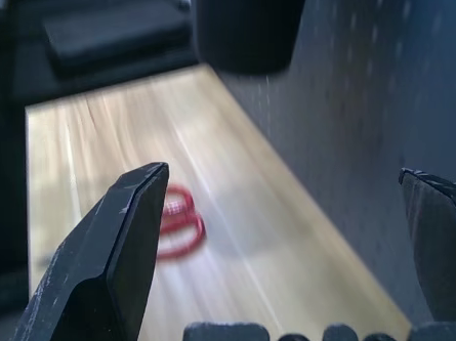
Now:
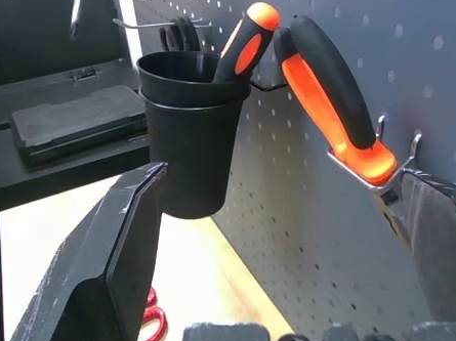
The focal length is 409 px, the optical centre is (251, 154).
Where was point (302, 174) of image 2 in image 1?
[396, 30]
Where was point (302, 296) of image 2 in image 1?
[371, 203]
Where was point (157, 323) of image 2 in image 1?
[193, 229]
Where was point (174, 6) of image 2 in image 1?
out of view
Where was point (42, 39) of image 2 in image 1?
out of view
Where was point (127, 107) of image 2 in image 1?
[162, 20]
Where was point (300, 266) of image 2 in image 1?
[373, 164]
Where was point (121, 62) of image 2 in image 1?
out of view
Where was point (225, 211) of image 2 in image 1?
[275, 113]
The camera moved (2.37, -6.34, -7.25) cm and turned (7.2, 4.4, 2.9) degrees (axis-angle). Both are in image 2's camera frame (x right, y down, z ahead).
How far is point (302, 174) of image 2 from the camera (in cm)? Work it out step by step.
Same point in image 1: (396, 30)
Lens distortion: small
Without the rotation = (396, 30) rotated by (-7.2, -4.4, -2.9) degrees = (353, 81)
Disparity in y = 81 − 174 = -93 px
Pixels from centre = 81 − 154 = -73 px
Depth = (focal length × move down − pixels from centre × move ahead) ÷ disparity = (409 × (-6.34) − (-73) × (-7.25)) ÷ (-93) = (-2593.06 − 529.25) ÷ (-93) = -3122.31 ÷ (-93) = 33.6 cm
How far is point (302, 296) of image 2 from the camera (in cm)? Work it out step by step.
Same point in image 1: (371, 203)
Lens distortion: small
Without the rotation = (371, 203) rotated by (-7.2, -4.4, -2.9) degrees = (343, 249)
Disparity in y = 249 − 296 = -47 px
Pixels from centre = 249 − 154 = 95 px
Depth = (focal length × move down − pixels from centre × move ahead) ÷ disparity = (409 × (-6.34) − 95 × (-7.25)) ÷ (-47) = (-2593.06 − (-688.75)) ÷ (-47) = -1904.31 ÷ (-47) = 40.5 cm
